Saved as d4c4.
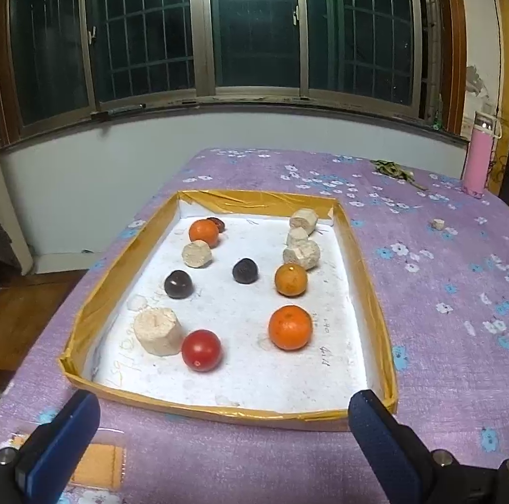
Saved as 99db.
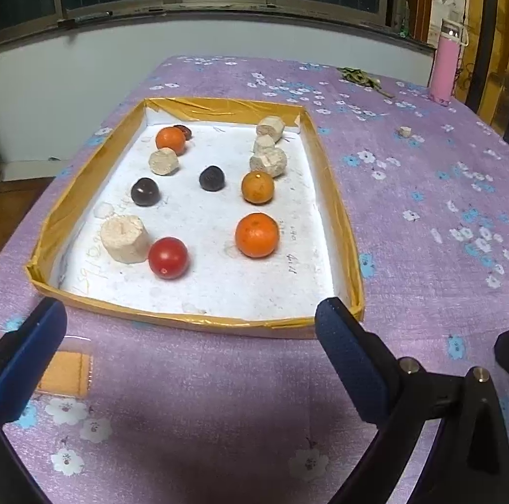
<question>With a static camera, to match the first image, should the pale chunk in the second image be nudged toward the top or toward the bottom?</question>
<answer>Toward the bottom.</answer>
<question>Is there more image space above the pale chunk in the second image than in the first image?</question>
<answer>No.</answer>
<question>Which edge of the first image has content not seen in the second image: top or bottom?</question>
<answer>Top.</answer>
